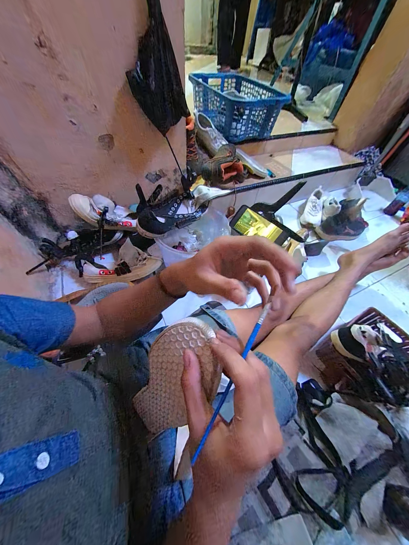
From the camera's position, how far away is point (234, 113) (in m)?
0.877

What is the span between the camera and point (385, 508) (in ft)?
1.212

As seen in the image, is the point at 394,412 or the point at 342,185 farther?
the point at 342,185

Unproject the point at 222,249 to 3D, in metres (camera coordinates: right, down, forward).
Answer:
(0.020, -0.025, 0.197)

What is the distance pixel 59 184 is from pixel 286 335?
35.37 inches

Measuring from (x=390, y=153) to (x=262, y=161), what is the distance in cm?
88.7

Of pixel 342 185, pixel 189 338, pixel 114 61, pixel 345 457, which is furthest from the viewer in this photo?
pixel 342 185

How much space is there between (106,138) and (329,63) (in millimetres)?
1776

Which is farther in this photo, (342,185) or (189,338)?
(342,185)

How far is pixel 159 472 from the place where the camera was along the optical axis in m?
0.274

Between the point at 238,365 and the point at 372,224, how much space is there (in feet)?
4.255

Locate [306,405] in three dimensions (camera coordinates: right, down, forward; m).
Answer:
(0.269, 0.348, 0.478)

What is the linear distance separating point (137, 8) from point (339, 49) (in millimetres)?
1586

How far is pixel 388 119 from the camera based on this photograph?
3.918 ft

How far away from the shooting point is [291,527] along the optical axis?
0.341 m

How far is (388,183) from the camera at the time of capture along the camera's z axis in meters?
1.165

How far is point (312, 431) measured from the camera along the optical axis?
0.444 meters

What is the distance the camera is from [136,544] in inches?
8.88

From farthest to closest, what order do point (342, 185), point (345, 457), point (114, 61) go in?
point (342, 185)
point (114, 61)
point (345, 457)

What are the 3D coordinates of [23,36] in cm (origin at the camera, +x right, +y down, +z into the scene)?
(-41.1, -53.4, 41.2)

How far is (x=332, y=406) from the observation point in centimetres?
46.0

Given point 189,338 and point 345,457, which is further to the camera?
point 345,457

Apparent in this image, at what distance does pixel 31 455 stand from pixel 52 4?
85.3cm
